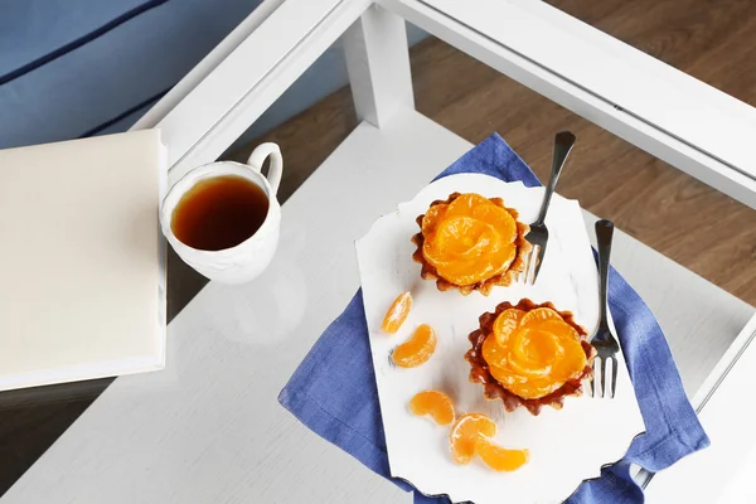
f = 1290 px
The tartlet with orange cream @ (529,355) — how wide is it in reality, in cm?
Answer: 9 cm
For a two-finger grasp, how wide is the golden tart crust @ (503,392), in cm?
Answer: 9 cm
I'd like to know the width of the white teacup. Measure in cm.
Answer: 9 cm
Estimate the camera's range to the white teacup. Measure in cm.
Answer: 96 cm
Can u tell how long the metal fork @ (604,332) is
Measure in cm.
Answer: 13 cm
The peeled tangerine slice @ (500,455) is how far from the camera, in cm?
Answer: 90 cm
